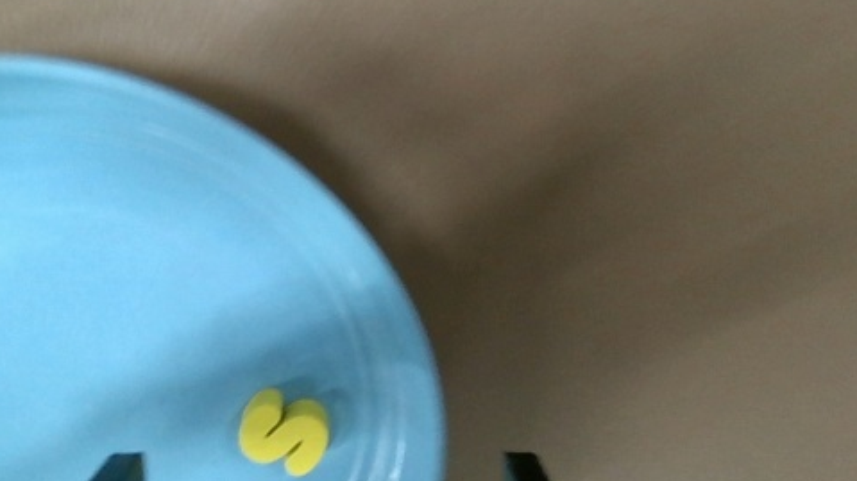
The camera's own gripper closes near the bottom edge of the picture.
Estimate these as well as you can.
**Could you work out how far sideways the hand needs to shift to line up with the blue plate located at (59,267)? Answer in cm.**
left: 7

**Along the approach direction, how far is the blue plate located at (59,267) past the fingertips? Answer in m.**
0.02

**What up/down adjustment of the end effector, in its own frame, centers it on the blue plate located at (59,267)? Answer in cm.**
up: 5

